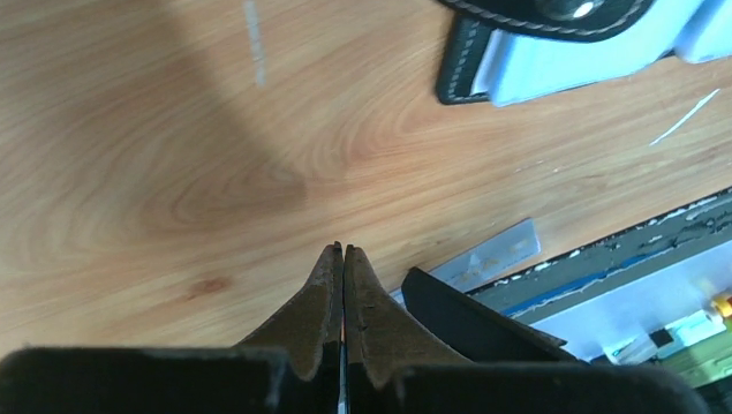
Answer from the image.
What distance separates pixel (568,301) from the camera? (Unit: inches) About 15.8 inches
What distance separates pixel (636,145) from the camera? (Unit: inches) About 8.8 inches
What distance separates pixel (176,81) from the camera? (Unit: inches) About 4.2 inches
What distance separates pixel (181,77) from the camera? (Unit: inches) About 4.2 inches
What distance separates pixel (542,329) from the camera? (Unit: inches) About 17.8 inches
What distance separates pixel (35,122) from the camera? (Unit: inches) About 4.0 inches
